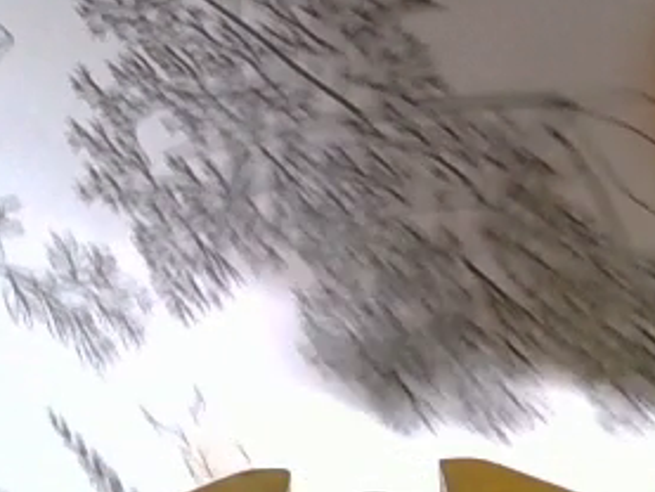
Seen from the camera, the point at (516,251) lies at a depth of 107 millimetres.
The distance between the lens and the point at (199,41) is 111 millimetres.
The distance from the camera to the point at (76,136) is 122 millimetres.
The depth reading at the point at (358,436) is 122 millimetres.
